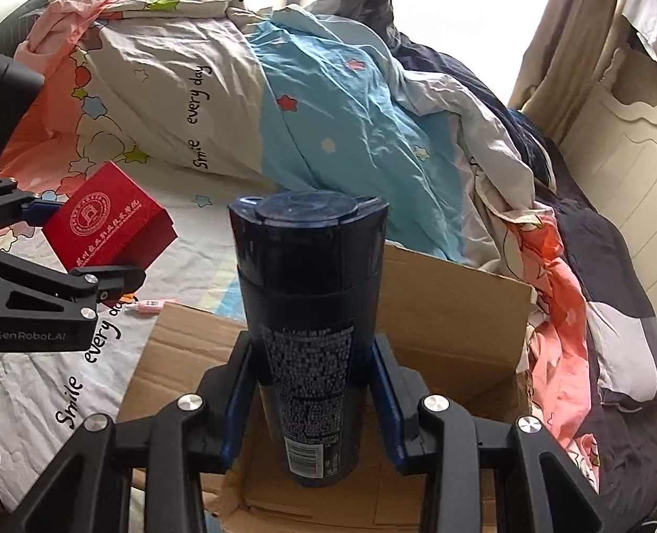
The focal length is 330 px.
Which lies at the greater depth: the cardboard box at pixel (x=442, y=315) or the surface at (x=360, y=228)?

The cardboard box at pixel (x=442, y=315)

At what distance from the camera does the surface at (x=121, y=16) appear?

Roughly 41.4 cm

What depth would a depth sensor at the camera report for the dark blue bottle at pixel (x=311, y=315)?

Roughly 8.5 cm

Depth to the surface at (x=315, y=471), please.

Roughly 11.3 cm

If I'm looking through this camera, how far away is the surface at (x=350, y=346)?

Roughly 9.2 cm

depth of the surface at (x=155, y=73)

Roughly 44.5 cm

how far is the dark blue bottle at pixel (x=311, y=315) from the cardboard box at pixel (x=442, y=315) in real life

Roughly 20.5 cm

